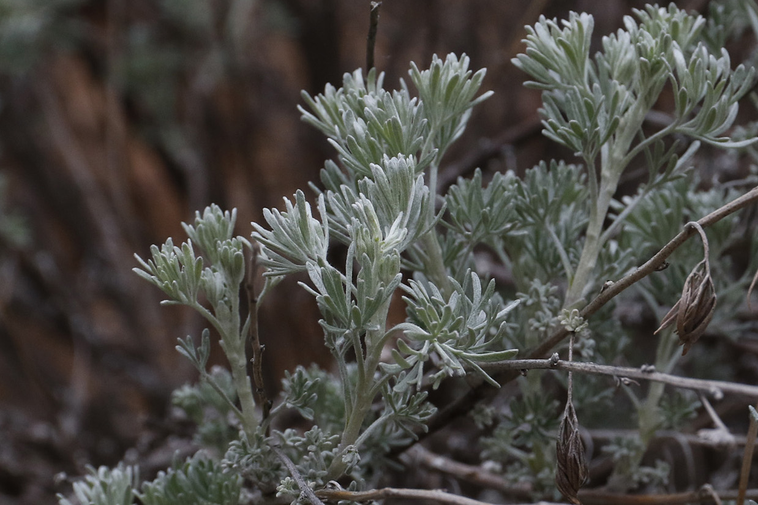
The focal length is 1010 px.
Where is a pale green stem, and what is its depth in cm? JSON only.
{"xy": [360, 392], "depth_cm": 19.6}
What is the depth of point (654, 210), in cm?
23.4
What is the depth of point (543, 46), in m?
0.209
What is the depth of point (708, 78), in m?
0.200
